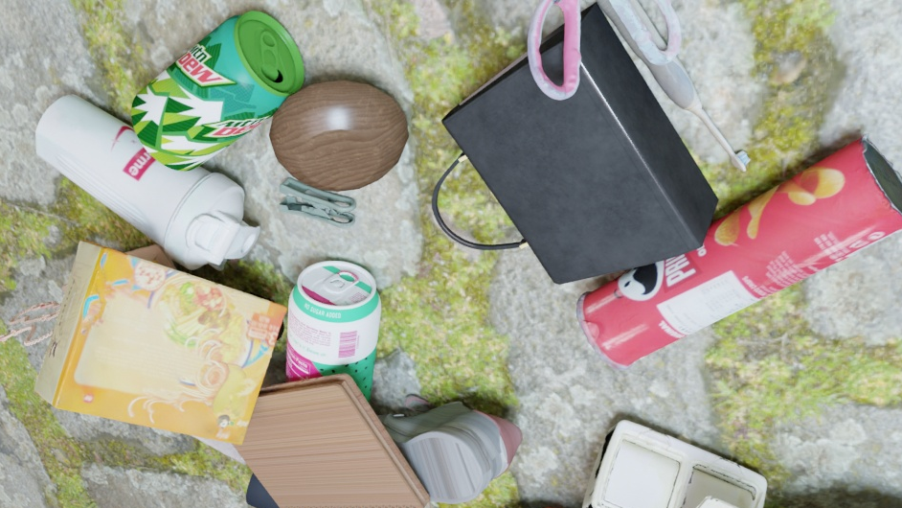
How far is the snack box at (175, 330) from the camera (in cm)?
82.1
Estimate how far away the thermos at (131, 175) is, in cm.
84.3
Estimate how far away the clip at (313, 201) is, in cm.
81.5
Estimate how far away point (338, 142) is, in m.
0.716
